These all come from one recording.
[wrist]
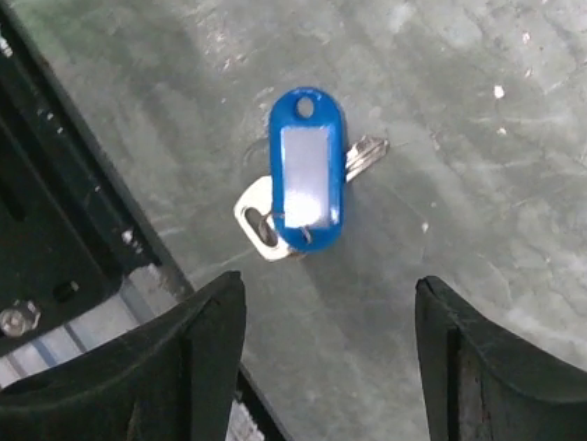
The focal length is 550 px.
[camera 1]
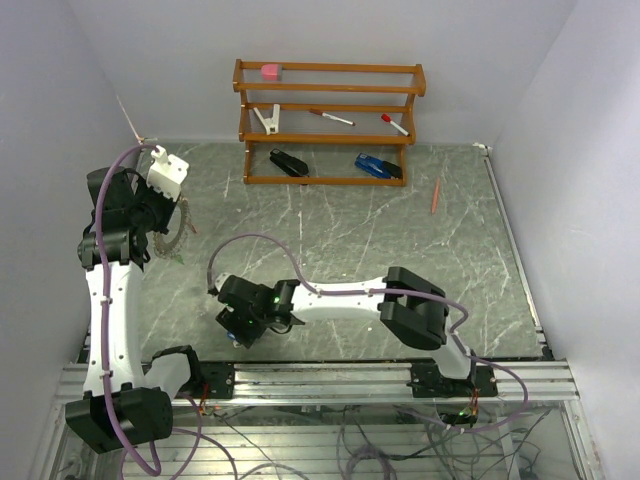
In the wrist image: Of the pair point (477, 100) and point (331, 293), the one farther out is point (331, 293).
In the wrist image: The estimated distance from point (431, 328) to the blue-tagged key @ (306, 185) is 58mm.
